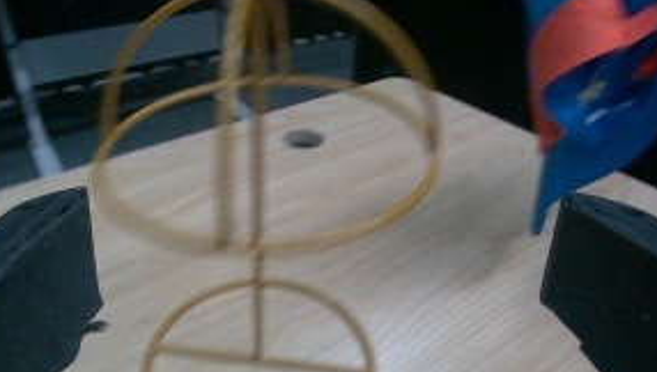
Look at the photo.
**the depth at the point at (x=421, y=56) (cm)?**
171.4 centimetres

**The point at (x=421, y=56) and the point at (x=446, y=304): distance (cm)?**
142.4 centimetres

**What's the depth of the point at (x=458, y=219) in this frame (cm)?**
50.4 centimetres

